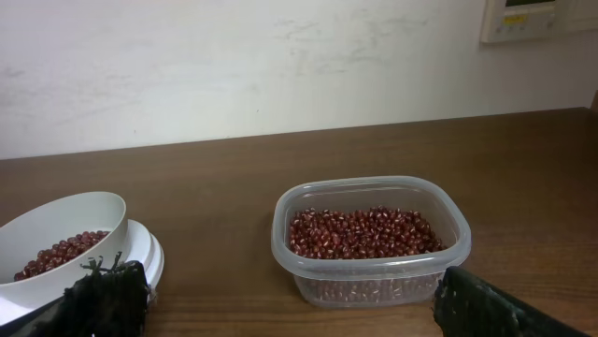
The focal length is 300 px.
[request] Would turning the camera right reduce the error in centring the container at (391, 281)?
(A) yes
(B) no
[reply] (A)
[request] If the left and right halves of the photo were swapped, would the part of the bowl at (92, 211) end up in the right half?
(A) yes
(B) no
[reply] (A)
